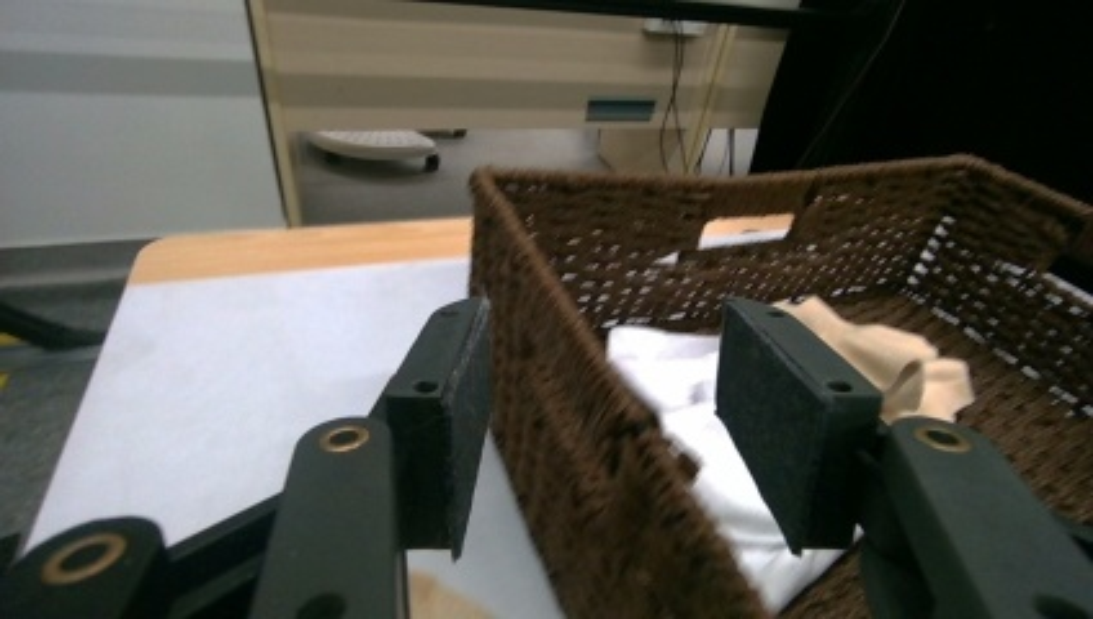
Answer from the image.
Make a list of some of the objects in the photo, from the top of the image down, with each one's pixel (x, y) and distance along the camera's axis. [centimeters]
1. brown wicker basket: [955, 254]; 42.3 cm
2. white cloth: [676, 375]; 31.6 cm
3. beige cloth: [913, 380]; 30.7 cm

